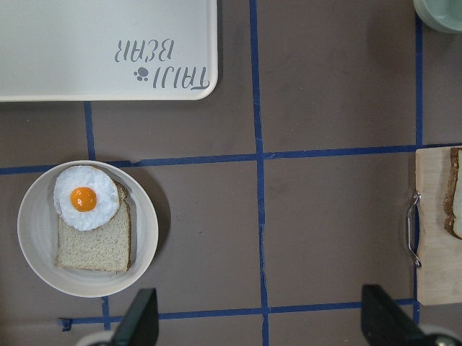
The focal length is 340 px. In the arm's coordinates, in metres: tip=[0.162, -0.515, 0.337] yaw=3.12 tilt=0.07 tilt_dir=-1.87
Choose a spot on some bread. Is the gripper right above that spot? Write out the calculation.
Bread: at (99, 249)
Where the gripper would land: (236, 202)
Gap right in the image ≈ -0.202 m
Gap up in the image ≈ -0.060 m
Image right, in the arm's axes = (cos(yaw), sin(yaw)) = (cos(3.12), sin(3.12)) = (-1.000, 0.022)
Image up, in the arm's axes = (-sin(yaw), cos(yaw)) = (-0.022, -1.000)
Move = gap right · image right + gap up · image up = -0.202 · (-1.000, 0.022) + (-0.060) · (-0.022, -1.000) = (0.203, 0.056) m
New position = tip + move = (0.162, -0.515) + (0.203, 0.056) = (0.365, -0.459) m
Length of the move = √(0.203² + 0.056²) = 0.211 m
Lined up (within 0.02 m)? 0.211 ≥ 0.02, so no
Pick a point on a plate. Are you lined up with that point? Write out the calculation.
Plate: at (37, 216)
Where the gripper would land: (236, 202)
Gap right in the image ≈ -0.292 m
Gap up in the image ≈ -0.011 m
Image right, in the arm's axes = (cos(yaw), sin(yaw)) = (cos(3.12), sin(3.12)) = (-1.000, 0.022)
Image up, in the arm's axes = (-sin(yaw), cos(yaw)) = (-0.022, -1.000)
Move = gap right · image right + gap up · image up = -0.292 · (-1.000, 0.022) + (-0.011) · (-0.022, -1.000) = (0.292, 0.005) m
New position = tip + move = (0.162, -0.515) + (0.292, 0.005) = (0.454, -0.510) m
Length of the move = √(0.292² + 0.005²) = 0.292 m
Lined up (within 0.02 m)? 0.292 ≥ 0.02, so no
